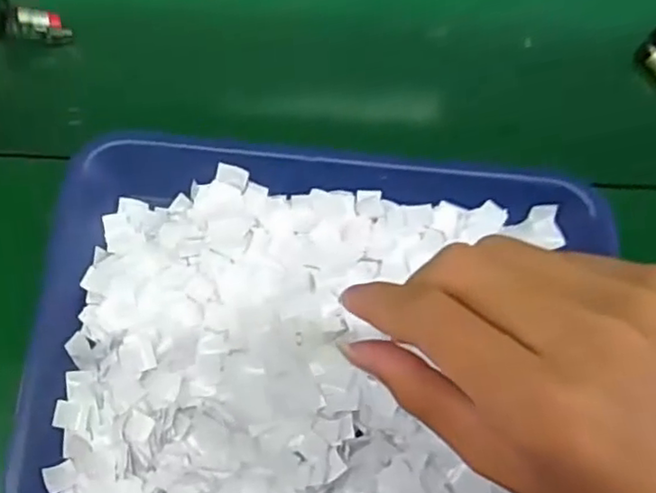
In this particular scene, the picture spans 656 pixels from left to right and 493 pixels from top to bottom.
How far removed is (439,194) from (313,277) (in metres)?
0.097

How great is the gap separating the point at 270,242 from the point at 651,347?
25.3 cm

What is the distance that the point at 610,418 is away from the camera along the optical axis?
0.169m

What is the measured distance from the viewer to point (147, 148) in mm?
386

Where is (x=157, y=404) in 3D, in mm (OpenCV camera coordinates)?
(-98, 91, 340)

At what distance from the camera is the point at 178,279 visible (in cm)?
37.6

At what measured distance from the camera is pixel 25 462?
0.312 metres

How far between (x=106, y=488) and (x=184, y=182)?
19.5 cm

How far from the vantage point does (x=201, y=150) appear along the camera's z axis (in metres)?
0.394

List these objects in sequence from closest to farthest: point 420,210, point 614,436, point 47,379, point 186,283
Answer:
point 614,436, point 47,379, point 186,283, point 420,210

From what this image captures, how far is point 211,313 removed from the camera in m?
0.372

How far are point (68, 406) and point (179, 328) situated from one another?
79 millimetres

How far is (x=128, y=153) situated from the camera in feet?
1.257

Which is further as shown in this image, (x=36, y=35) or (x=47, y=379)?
(x=36, y=35)

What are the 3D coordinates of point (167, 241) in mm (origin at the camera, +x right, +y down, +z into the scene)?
(-103, -3, 389)

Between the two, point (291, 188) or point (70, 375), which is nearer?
point (70, 375)

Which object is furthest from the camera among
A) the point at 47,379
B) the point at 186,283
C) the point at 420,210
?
the point at 420,210

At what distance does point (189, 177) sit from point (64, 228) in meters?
0.086

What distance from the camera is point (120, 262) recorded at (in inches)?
14.92

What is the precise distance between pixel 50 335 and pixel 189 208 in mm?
119

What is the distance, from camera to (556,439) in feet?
0.563

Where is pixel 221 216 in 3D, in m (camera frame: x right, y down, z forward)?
(-0.069, -0.018, 0.398)

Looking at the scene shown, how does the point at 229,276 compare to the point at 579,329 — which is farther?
the point at 229,276
